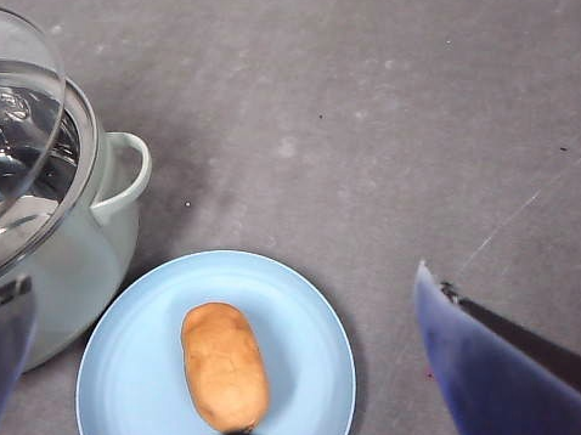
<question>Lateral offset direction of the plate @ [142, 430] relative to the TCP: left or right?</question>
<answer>left</answer>
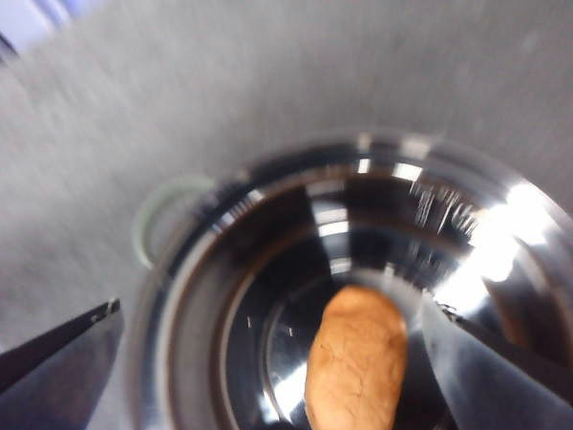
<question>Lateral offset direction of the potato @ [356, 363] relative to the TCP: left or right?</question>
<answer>right</answer>
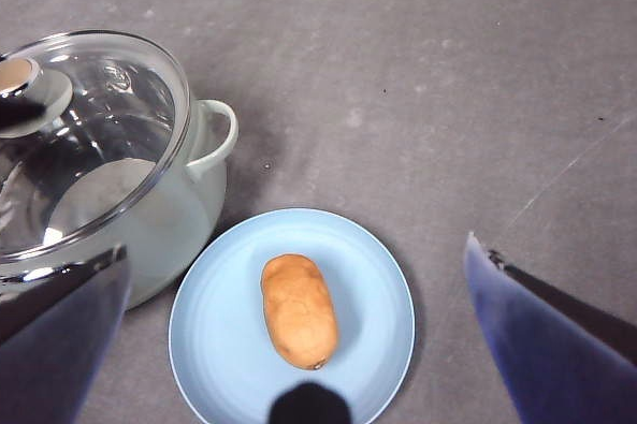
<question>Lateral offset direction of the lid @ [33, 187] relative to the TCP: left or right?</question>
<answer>left</answer>
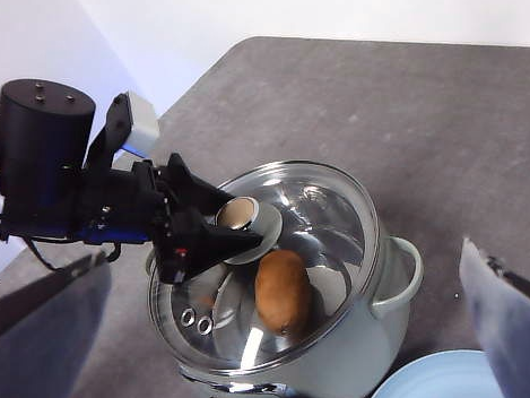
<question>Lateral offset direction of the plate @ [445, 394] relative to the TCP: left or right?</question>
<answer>right</answer>
